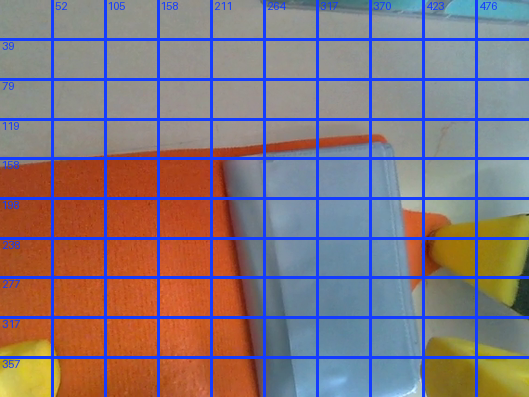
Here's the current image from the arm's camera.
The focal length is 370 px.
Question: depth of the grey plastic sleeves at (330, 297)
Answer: 128 mm.

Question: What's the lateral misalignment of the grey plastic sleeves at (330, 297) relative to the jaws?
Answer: Right by 32 mm.

